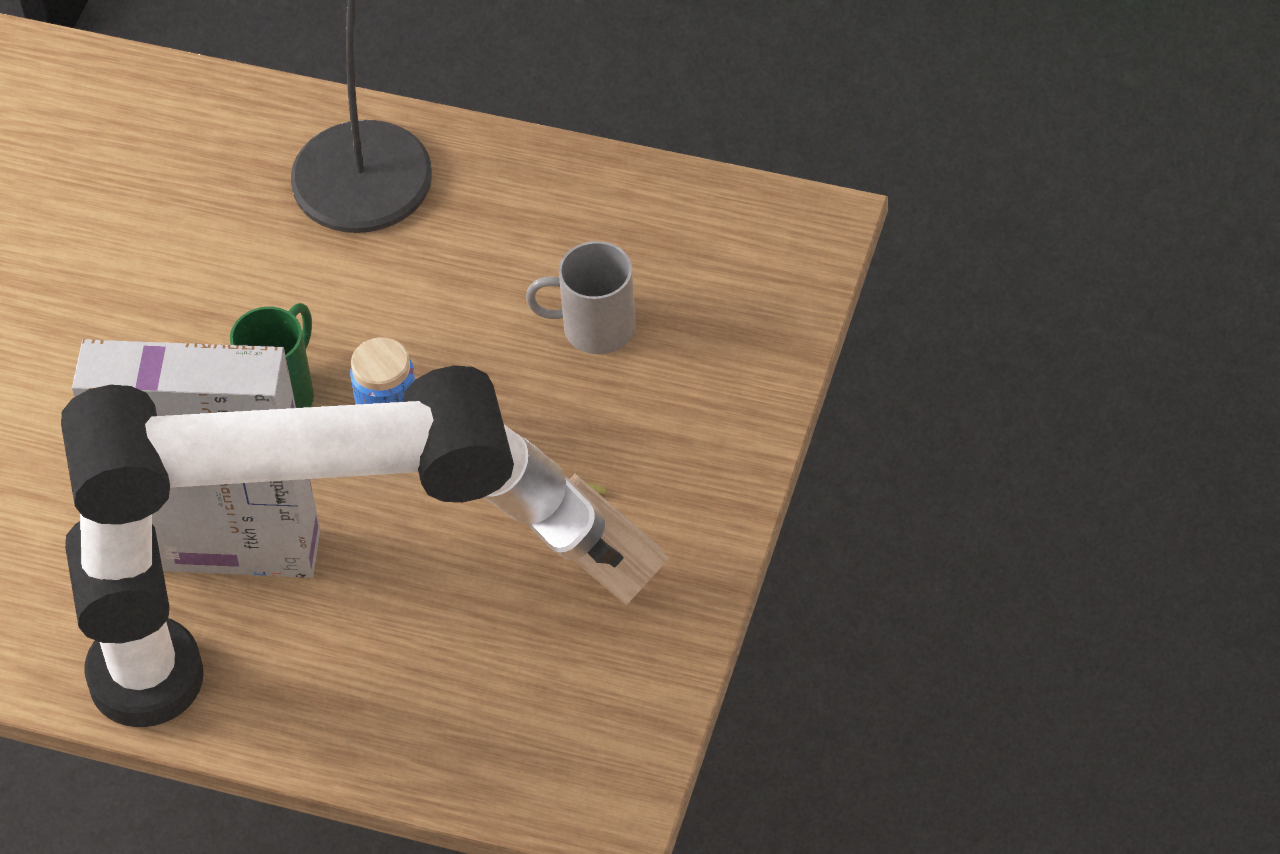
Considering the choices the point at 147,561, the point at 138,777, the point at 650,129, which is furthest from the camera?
the point at 650,129

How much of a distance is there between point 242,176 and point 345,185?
0.123m

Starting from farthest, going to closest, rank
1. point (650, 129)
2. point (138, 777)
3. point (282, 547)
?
point (650, 129) → point (138, 777) → point (282, 547)

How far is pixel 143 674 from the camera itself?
3452mm

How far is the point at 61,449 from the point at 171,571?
202 mm

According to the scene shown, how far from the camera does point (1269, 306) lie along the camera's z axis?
4.793 metres

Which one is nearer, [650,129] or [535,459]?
[535,459]

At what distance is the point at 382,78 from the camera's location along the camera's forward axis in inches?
200.67

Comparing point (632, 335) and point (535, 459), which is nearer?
point (535, 459)

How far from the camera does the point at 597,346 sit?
3.724m

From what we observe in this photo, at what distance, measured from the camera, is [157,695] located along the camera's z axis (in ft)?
11.377

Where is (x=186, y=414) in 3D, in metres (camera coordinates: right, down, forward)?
(-0.431, -0.012, 3.367)

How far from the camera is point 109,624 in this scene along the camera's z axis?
10.979ft

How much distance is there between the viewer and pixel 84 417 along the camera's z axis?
3197mm

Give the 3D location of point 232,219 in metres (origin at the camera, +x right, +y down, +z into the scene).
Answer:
(-0.444, -0.226, 3.863)

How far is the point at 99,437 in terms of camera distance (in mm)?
3178

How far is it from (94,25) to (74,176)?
1321 millimetres

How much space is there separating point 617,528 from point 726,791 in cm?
97.2

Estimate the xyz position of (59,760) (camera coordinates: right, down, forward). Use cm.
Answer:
(-72.8, 41.9, 445.0)

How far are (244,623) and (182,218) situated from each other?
53.6 cm

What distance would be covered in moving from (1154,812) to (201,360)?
1.533 metres

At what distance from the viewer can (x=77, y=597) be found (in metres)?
3.334
